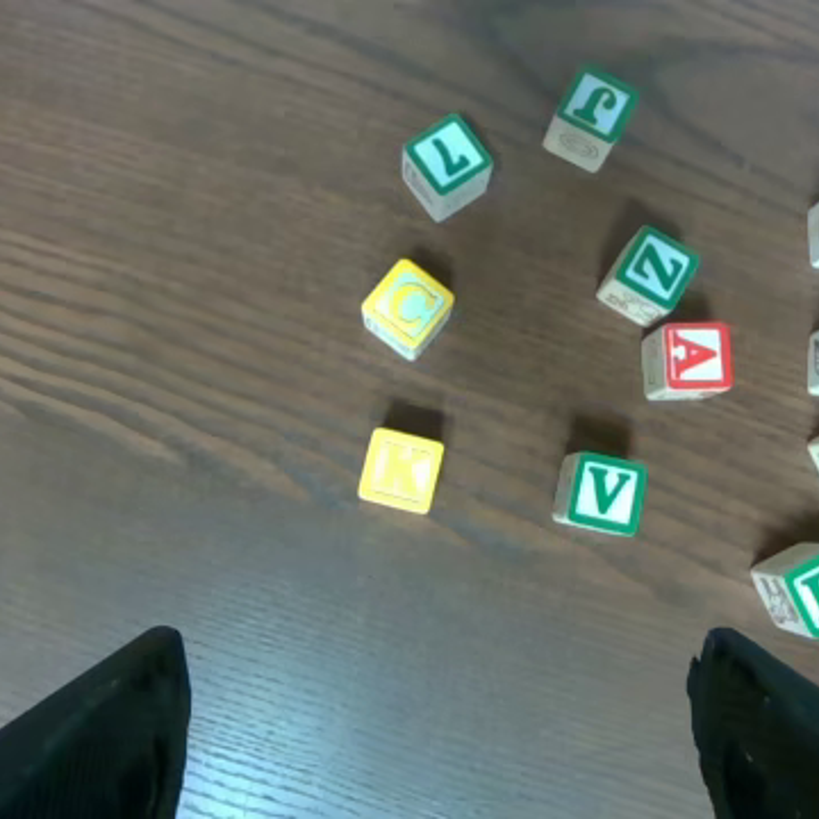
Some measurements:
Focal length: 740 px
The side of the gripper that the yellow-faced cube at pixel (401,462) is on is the left.
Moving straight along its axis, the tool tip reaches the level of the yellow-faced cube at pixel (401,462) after 195 millimetres.
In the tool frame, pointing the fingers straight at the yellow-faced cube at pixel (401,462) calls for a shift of 14 millimetres left and 82 millimetres down.
